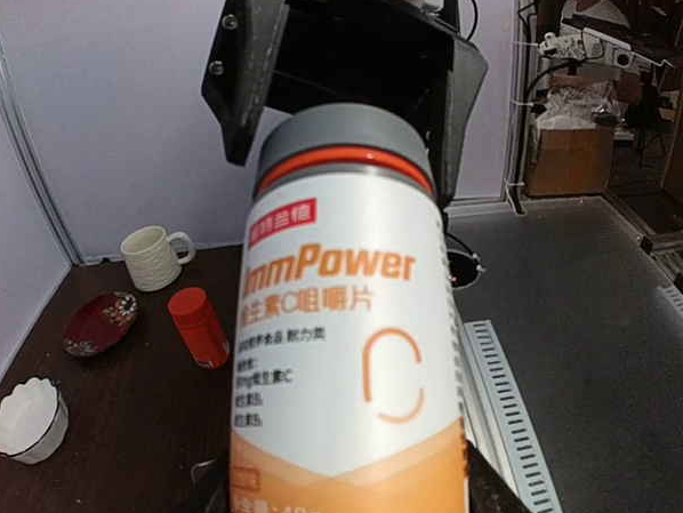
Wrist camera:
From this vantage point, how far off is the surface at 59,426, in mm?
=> Depth: 389 millimetres.
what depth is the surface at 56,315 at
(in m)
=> About 0.618 metres from the camera.
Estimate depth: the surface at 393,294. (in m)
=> 0.068 metres or so.
